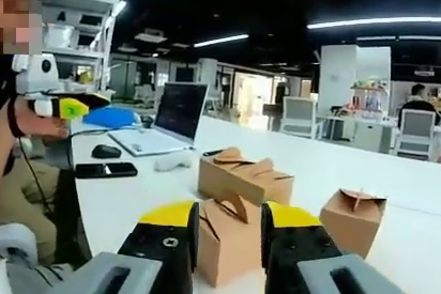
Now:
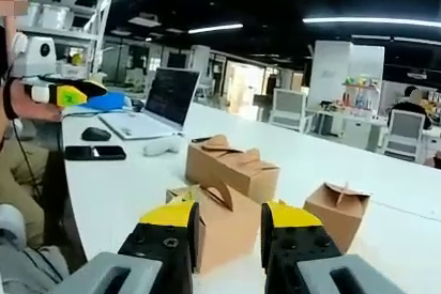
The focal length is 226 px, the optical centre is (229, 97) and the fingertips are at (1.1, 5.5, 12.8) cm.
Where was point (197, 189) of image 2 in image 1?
[211, 203]
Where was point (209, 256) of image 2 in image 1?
[224, 269]
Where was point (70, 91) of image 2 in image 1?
[72, 103]
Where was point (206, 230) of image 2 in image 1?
[220, 243]
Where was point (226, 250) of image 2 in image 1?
[242, 263]
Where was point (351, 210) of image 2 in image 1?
[368, 214]
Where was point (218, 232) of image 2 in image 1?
[233, 245]
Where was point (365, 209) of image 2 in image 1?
[382, 212]
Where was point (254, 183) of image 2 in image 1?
[268, 194]
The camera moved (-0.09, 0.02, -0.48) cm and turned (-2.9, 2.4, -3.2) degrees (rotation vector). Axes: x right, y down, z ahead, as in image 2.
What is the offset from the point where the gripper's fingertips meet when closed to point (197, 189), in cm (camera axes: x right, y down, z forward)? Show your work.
In image 1: (211, 203)
Lens distortion: too large to triangulate
Estimated depth: about 29.1 cm
Right of the camera: about -4.5 cm
Down from the camera: about 12.6 cm
From the fingertips = (right, down, depth) - fingertips = (-4.5, 12.6, 29.1) - (1.1, 5.5, 12.8) = (-5.6, 7.1, 16.3) cm
Between the fingers? no
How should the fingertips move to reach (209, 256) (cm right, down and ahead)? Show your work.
In image 1: (224, 269)
Lens distortion: too large to triangulate
Estimated depth: about 21.9 cm
Right of the camera: about -2.4 cm
Down from the camera: about 18.9 cm
From the fingertips = (right, down, depth) - fingertips = (-2.4, 18.9, 21.9) - (1.1, 5.5, 12.8) = (-3.5, 13.4, 9.1) cm
Between the fingers? no
